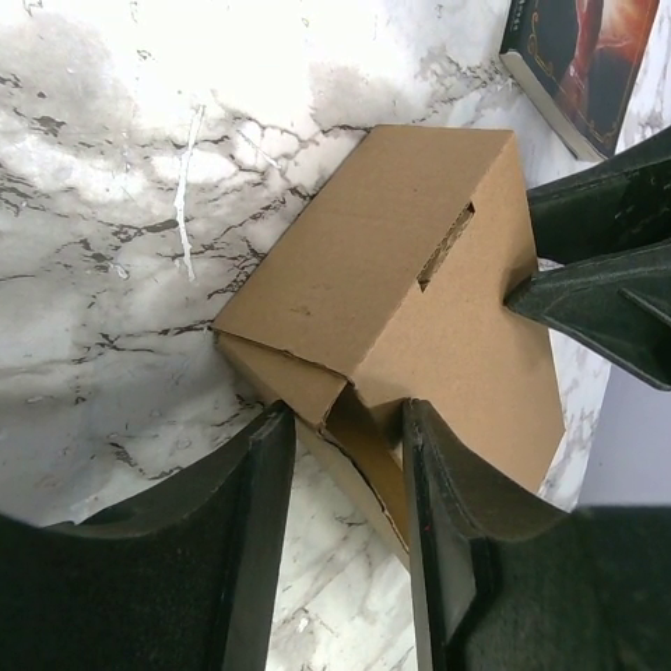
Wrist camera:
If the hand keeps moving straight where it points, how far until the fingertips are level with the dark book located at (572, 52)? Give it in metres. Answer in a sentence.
The axial distance from the jaws to the dark book located at (572, 52) is 0.217 m.
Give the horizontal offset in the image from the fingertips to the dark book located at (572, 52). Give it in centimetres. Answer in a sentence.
The side-to-side move that centers the gripper on the dark book located at (572, 52) is 11.3 cm to the right.
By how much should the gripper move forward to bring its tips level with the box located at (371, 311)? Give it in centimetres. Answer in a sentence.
Along the gripper's pointing direction, the box located at (371, 311) lies ahead of the fingertips by 0.9 cm.
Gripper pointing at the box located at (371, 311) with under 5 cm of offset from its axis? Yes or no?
Yes.
